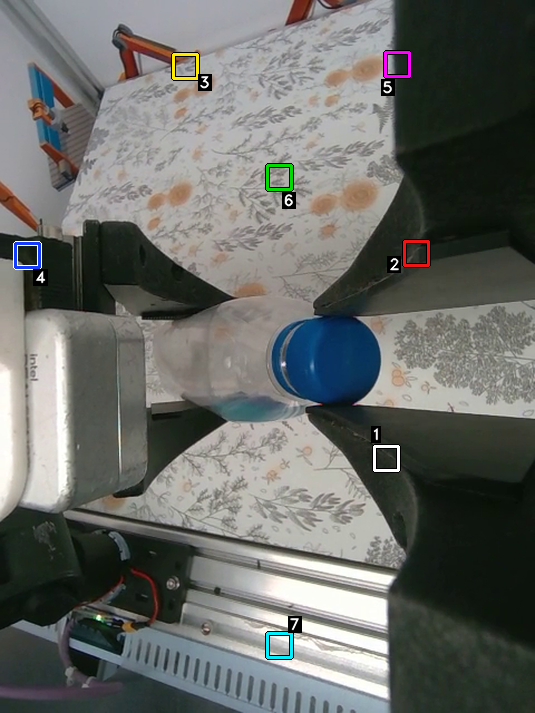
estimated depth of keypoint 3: 72.0 cm
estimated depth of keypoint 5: 3.5 cm
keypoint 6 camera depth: 55.4 cm
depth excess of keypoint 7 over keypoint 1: 29.3 cm
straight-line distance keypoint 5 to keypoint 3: 83.4 cm
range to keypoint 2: 6.5 cm
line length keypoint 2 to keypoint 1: 3.9 cm
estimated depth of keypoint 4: 9.1 cm
